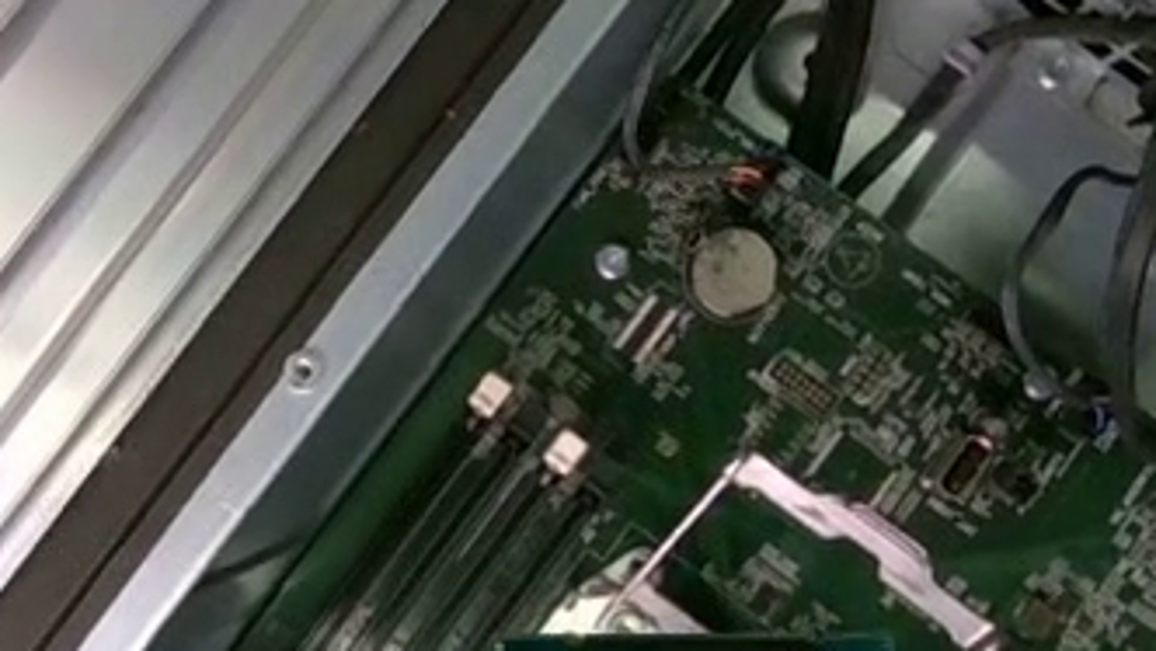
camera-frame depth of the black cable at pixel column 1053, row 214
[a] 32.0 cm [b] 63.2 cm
a
